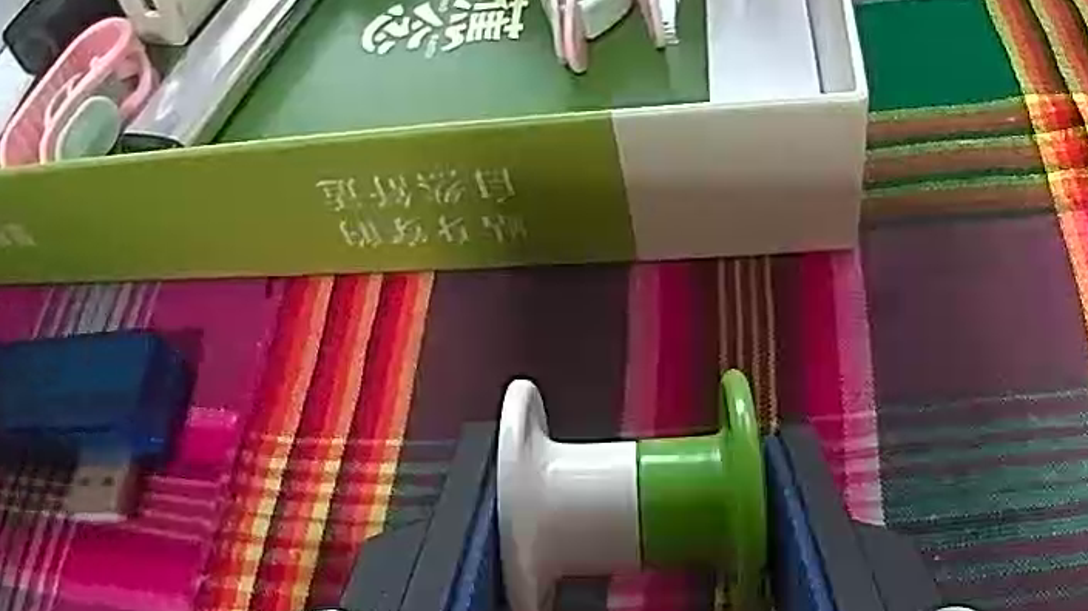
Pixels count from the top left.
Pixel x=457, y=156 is 3.2 cm above the table.
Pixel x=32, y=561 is 0.0 cm above the table.
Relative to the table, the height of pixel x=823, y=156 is 2.4 cm.
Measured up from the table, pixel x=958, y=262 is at 0.0 cm.
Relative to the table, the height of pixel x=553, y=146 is 3.2 cm.
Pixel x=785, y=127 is 3.1 cm above the table.
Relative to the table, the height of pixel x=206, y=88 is 1.6 cm.
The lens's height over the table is 12.9 cm.
